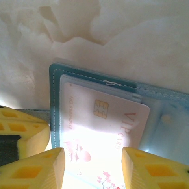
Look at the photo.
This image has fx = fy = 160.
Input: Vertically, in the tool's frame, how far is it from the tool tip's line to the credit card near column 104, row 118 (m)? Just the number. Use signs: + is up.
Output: 0.016
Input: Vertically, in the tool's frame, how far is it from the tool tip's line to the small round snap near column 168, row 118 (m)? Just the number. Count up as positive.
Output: 0.024
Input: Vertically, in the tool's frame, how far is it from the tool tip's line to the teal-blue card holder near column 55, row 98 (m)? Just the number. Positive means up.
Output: 0.022
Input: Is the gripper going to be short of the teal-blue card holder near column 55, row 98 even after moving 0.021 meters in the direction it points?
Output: yes
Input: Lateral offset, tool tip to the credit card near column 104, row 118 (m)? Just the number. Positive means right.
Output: 0.007
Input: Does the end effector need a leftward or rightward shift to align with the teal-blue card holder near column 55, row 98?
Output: left
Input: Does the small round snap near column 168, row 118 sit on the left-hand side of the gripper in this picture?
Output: no
